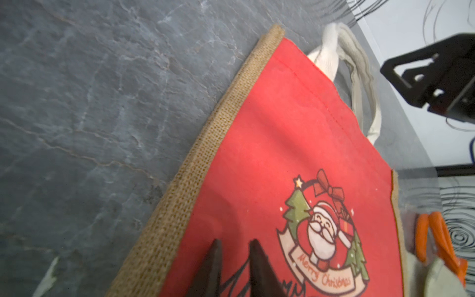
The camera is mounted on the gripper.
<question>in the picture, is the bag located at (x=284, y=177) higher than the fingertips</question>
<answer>Yep.</answer>
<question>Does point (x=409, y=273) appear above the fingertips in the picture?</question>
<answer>Nope.</answer>
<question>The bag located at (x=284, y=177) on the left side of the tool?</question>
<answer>nope</answer>
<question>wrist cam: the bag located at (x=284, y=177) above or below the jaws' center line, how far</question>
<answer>Should be 6 millimetres up.</answer>
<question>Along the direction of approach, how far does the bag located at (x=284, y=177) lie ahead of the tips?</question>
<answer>The bag located at (x=284, y=177) is 51 millimetres ahead.</answer>
